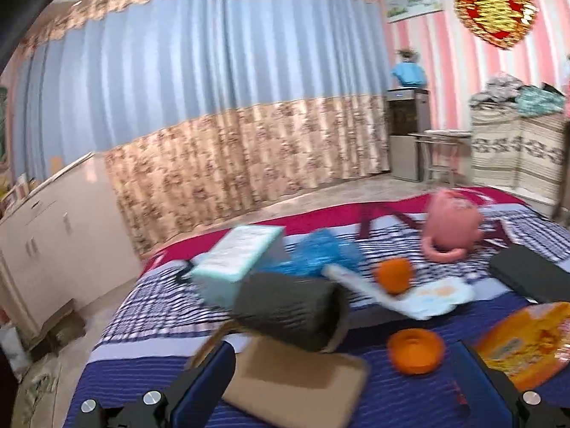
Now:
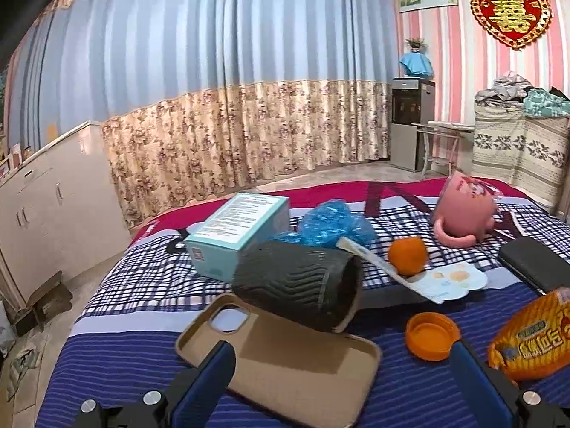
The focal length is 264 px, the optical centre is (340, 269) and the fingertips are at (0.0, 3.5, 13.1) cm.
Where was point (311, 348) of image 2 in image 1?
[304, 366]
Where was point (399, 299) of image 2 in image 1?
[386, 317]
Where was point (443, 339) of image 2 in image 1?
[428, 353]
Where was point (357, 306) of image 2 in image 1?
[346, 326]
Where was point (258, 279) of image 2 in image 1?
[253, 308]
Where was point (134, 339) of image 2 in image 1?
[148, 363]
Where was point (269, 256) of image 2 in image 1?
[262, 287]
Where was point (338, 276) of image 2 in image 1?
[324, 302]
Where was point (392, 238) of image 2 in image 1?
[382, 259]
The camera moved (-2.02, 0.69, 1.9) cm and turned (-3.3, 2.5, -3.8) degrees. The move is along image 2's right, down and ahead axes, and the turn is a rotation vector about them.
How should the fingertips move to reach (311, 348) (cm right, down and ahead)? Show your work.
In image 1: (304, 366)
Lens distortion: small
With the camera's turn undone = (304, 366) rotated by (3.3, -2.5, 3.8) degrees = (287, 347)
Parallax in x = 287 - 311 = -24 px
Pixels from centre = 287 - 340 = -53 px
Depth = (focal length × move right - pixels from centre × move ahead) / parallax = (264 × (-2.02) - (-53) × 1.9) / (-24) = (-533.28 - (-100.7)) / (-24) = -432.58 / (-24) = 18.0 cm
Right of the camera ≈ -2.1 cm
Down from the camera ≈ 5.6 cm
Offset = (right, down, depth) - fingertips = (-2.1, 5.6, 18.0) - (0.0, 3.5, 13.1) = (-2.1, 2.1, 4.9) cm
Between the fingers? no
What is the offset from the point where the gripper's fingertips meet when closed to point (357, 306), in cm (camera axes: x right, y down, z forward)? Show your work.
In image 1: (346, 326)
Lens distortion: small
With the camera's turn undone = (346, 326) rotated by (3.3, -2.5, 3.8) degrees = (331, 310)
Parallax in x = 331 - 357 = -26 px
Pixels from centre = 331 - 340 = -9 px
Depth = (focal length × move right - pixels from centre × move ahead) / parallax = (264 × (-2.02) - (-9) × 1.9) / (-26) = (-533.28 - (-17.1)) / (-26) = -516.18 / (-26) = 19.9 cm
Right of the camera = (x - centre x) × depth / focal length = (357 - 340) × 19.9 / 264 = 1.3 cm
Down from the camera = (y - centre y) × depth / focal length = (306 - 269) × 19.9 / 264 = 2.8 cm
Offset = (right, down, depth) - fingertips = (1.3, 2.8, 19.9) - (0.0, 3.5, 13.1) = (1.3, -0.7, 6.8) cm
Between the fingers? no
